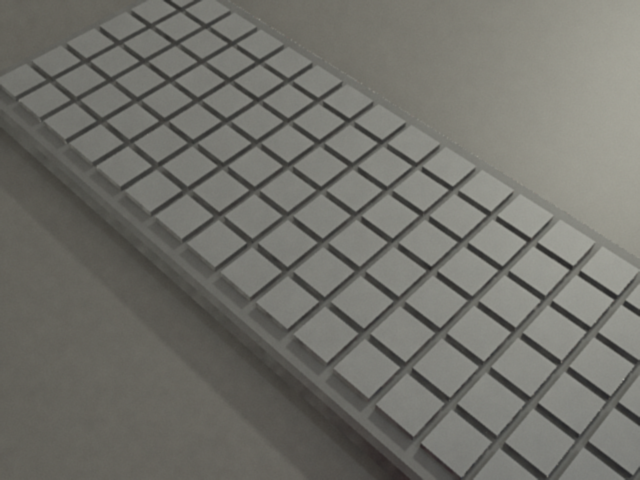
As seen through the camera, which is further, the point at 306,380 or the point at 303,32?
the point at 303,32

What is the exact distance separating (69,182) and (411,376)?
16.5 centimetres

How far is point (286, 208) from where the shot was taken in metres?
0.30

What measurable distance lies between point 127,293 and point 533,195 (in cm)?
16.7

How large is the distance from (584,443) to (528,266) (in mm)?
69

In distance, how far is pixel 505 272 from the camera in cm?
28.6

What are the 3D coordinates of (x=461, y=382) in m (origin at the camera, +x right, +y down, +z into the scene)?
(0.047, 0.048, 0.254)

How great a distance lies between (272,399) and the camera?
0.876 ft

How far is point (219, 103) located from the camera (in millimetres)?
336

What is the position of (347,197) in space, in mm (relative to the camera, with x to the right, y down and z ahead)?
(11, -17, 304)

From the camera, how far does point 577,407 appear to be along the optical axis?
0.818ft

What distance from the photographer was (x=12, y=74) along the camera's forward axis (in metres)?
0.34

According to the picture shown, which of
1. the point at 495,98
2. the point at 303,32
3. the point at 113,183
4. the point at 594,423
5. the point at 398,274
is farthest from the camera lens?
the point at 303,32

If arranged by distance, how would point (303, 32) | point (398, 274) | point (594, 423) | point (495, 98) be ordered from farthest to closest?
point (303, 32) > point (495, 98) > point (398, 274) > point (594, 423)

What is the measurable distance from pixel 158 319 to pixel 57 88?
12.9 centimetres

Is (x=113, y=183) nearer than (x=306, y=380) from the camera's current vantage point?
No

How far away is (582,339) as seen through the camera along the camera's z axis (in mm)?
269

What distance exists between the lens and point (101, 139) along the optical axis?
0.32 meters

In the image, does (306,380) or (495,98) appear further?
(495,98)

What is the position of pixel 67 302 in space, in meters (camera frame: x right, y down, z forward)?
(-0.096, 0.024, 0.290)

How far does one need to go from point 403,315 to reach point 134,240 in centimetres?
11.1

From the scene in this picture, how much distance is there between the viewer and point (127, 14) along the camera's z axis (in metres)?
0.38

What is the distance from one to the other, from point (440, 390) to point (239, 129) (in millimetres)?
145
